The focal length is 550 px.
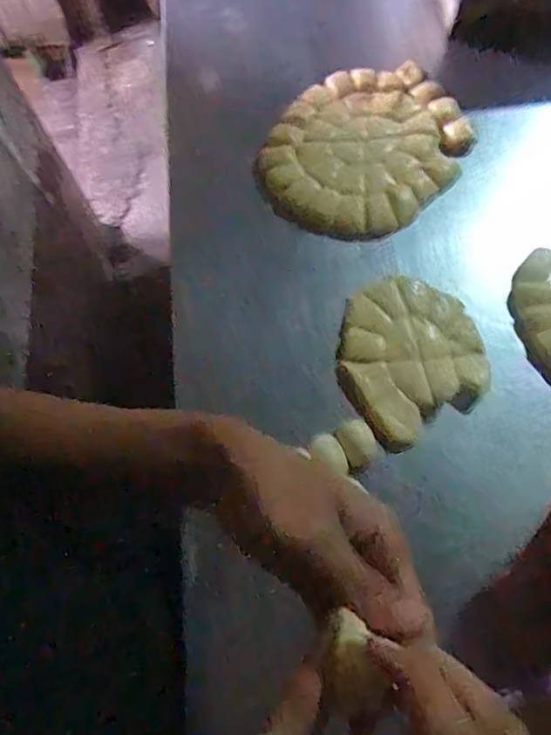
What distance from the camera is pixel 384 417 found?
559 millimetres

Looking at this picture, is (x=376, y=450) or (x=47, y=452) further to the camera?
(x=376, y=450)

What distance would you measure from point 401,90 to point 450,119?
69 millimetres

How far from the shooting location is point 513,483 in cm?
55.1

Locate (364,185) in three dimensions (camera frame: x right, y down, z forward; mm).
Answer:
(104, -211, 637)

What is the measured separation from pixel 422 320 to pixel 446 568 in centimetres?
24.6

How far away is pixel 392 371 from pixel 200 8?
2.156 ft

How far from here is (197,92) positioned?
1.06 m

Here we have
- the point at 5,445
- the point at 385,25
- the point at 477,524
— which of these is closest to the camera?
the point at 5,445

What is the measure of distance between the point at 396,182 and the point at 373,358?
8.64 inches

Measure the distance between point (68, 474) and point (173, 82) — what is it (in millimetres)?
891

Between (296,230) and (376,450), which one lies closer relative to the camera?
(376,450)

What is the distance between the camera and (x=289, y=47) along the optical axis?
1.04 m

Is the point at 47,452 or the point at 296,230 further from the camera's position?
the point at 296,230

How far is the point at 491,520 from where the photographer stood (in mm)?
541

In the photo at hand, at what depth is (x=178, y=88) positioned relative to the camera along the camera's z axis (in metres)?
1.06

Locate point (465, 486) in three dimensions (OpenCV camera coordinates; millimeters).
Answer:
(190, 119, 550)

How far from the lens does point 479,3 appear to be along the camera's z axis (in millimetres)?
703

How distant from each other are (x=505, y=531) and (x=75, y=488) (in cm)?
40.0

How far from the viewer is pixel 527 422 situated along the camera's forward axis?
56.5 cm

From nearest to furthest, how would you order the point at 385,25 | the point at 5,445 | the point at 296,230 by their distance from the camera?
the point at 5,445 → the point at 296,230 → the point at 385,25

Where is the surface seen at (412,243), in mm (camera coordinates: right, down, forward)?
(158, -143, 632)

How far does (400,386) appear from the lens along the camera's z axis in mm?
556
